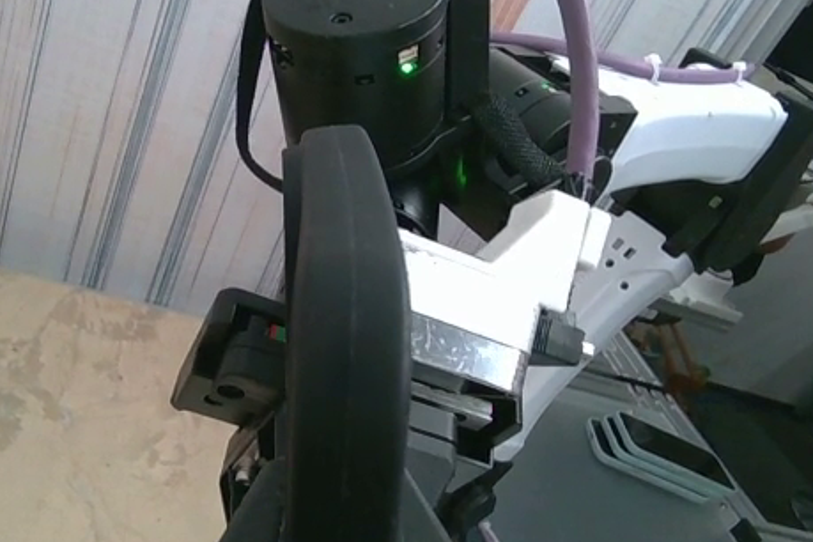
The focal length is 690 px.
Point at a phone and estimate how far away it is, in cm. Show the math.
Position in the image: (647, 440)
Endpoints: (622, 429), (733, 481)
Span in the image = √((733 − 622)² + (481 − 429)²) = 123 px
Actual span ≈ 15.2 cm
Distance = focal length × actual span ÷ span in the image = 690 × 15.2 ÷ 123 = 85.3 cm
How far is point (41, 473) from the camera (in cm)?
51.2
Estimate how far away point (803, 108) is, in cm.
39.3
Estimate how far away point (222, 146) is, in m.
0.718
